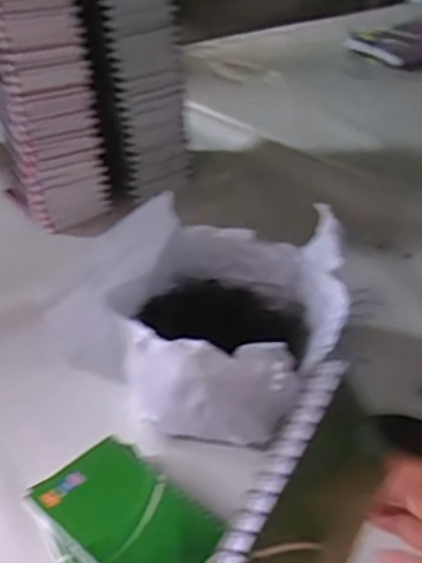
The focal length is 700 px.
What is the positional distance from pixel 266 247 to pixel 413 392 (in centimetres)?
18.3

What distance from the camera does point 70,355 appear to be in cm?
56.0

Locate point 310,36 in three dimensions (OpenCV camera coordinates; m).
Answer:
(0.183, -0.450, 1.301)

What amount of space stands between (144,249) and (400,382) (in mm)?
255

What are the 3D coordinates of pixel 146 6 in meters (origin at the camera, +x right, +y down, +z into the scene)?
(-0.072, -0.305, 0.789)

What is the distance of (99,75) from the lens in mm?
793

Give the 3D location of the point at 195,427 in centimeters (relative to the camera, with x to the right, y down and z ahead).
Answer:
(-1.2, 11.5, 54.5)

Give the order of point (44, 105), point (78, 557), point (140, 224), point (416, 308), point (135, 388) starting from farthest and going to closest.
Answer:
point (44, 105) → point (416, 308) → point (140, 224) → point (135, 388) → point (78, 557)

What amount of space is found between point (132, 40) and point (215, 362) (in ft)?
1.485

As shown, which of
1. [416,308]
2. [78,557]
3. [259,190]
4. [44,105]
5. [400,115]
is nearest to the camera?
[78,557]

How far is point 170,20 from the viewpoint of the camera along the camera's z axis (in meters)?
0.794

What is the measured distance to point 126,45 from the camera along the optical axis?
0.799 meters

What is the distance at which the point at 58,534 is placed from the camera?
18.13 inches

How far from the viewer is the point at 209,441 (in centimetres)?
54.7

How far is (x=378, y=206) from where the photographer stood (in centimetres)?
85.9

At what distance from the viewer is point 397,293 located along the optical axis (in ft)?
2.294

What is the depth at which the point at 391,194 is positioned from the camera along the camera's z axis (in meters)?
0.852

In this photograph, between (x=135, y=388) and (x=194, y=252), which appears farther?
(x=194, y=252)

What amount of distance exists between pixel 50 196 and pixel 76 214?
1.51 inches

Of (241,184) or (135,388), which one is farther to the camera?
(241,184)

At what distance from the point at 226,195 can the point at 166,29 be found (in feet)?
0.881

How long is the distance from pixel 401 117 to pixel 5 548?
3.517 feet
